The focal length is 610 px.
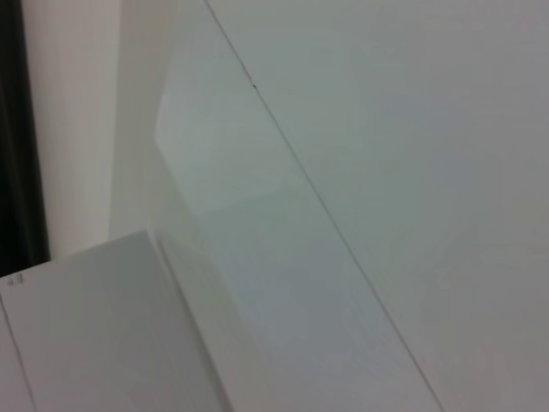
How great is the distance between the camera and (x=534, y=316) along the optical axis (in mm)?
480

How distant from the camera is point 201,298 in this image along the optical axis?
130.9cm

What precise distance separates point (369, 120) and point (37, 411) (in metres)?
1.052

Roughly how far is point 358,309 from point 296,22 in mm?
326

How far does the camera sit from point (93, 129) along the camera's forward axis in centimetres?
171.9

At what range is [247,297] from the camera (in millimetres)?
976

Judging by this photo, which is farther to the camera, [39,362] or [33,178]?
[33,178]

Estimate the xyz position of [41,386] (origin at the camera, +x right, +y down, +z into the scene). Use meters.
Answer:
(-0.494, 0.383, 1.316)

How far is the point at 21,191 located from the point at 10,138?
315 mm

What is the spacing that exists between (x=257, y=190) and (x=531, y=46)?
0.465 meters

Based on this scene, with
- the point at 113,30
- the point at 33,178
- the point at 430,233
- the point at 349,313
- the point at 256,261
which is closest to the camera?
the point at 430,233

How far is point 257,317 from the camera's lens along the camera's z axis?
3.164 feet

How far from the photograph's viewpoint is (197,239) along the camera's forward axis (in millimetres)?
1214

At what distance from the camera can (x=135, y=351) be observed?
4.510 feet

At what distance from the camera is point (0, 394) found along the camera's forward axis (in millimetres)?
1296

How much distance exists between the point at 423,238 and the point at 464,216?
0.204ft

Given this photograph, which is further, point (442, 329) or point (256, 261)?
point (256, 261)

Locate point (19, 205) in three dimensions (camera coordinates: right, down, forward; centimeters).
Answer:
(-118.2, -0.2, 287.6)

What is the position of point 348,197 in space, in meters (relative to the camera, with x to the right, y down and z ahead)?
(0.080, -0.009, 0.655)

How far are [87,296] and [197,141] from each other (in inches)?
24.61

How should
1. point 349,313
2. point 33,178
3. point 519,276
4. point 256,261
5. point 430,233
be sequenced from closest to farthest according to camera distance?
point 519,276, point 430,233, point 349,313, point 256,261, point 33,178

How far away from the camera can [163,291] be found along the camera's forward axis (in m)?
1.439

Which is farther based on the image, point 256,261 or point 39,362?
point 39,362
